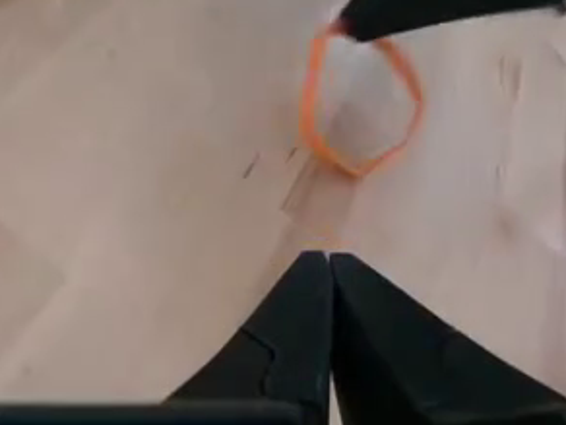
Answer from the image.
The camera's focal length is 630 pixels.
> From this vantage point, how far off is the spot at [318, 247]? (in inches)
Roughly 8.5 inches.
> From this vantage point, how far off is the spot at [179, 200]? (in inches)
Roughly 7.5 inches.
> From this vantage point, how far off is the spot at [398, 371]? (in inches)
Roughly 2.6 inches.
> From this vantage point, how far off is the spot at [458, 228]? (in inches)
Roughly 10.6 inches.
